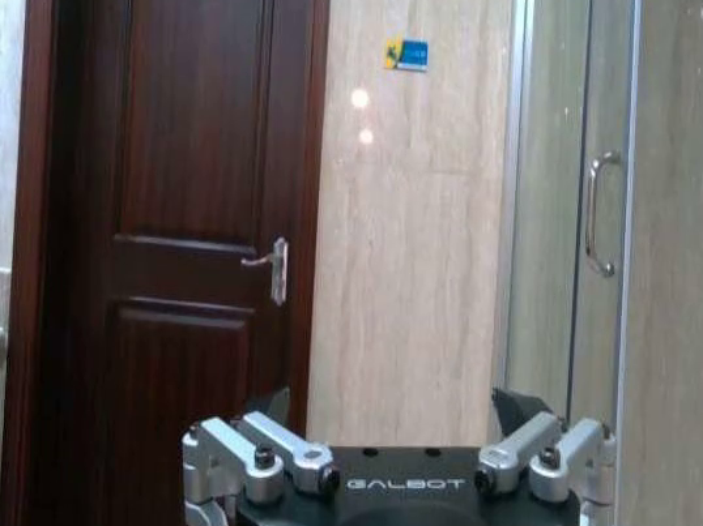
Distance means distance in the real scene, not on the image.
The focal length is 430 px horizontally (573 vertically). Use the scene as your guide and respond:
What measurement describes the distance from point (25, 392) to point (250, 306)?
608mm

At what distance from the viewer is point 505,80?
117.8 cm

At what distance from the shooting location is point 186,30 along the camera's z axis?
127.8 cm

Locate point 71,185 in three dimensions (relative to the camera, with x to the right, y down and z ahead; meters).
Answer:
(-0.816, -0.169, 1.267)

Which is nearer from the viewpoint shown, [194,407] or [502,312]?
[502,312]

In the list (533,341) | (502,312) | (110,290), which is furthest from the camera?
(110,290)

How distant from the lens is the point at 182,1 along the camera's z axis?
1278mm

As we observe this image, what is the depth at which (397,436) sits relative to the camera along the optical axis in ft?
3.848

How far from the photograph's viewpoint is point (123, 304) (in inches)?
50.58

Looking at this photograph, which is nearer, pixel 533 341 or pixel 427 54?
pixel 533 341

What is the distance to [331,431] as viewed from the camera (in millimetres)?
1173

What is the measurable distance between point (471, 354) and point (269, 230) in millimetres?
640

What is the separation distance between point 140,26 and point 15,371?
31.50 inches

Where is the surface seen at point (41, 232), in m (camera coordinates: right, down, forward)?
(-0.837, -0.061, 1.176)

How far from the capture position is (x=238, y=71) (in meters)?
1.275

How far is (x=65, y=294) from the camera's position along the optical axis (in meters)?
1.273

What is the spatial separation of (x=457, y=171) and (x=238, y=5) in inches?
29.40

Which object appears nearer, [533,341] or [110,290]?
[533,341]

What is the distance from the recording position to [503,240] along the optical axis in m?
1.161

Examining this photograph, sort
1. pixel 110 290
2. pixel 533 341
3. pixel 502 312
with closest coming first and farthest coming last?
1. pixel 533 341
2. pixel 502 312
3. pixel 110 290

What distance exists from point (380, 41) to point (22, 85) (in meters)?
0.964

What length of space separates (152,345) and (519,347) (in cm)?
105.2

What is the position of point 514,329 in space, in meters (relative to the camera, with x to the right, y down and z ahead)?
(0.440, 0.135, 1.135)
